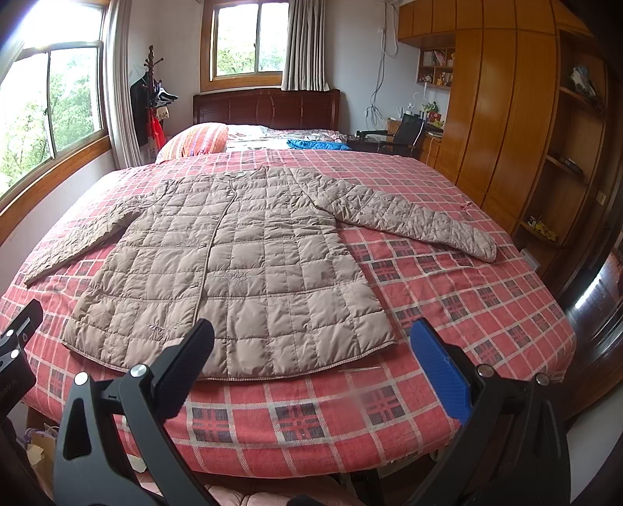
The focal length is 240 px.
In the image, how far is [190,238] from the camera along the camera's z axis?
35.2 cm

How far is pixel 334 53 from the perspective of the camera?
1.873m

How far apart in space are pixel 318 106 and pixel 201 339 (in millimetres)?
2667

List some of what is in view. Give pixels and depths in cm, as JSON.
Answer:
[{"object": "red plaid cover", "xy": [467, 296], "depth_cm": 30.7}, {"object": "beige quilted jacket", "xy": [234, 265], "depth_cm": 31.3}]

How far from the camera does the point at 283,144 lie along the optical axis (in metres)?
1.832

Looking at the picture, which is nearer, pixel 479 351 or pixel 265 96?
pixel 479 351

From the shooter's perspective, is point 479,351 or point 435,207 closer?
point 479,351

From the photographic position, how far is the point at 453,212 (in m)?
0.516

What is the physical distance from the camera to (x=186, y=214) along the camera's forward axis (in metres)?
0.409

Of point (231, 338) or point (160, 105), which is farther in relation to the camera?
point (160, 105)

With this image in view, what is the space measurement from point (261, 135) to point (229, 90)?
719 mm

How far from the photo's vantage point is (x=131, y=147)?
141.5cm

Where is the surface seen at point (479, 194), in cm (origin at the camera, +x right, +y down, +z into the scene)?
(113.7, -39.9, 130.0)

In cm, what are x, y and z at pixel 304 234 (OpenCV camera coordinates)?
(-1.4, -2.8, 37.2)

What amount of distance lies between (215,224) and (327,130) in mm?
2343

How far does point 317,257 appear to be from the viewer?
333 mm

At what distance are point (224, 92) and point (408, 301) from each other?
8.824 ft

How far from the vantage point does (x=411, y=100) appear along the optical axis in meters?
2.140
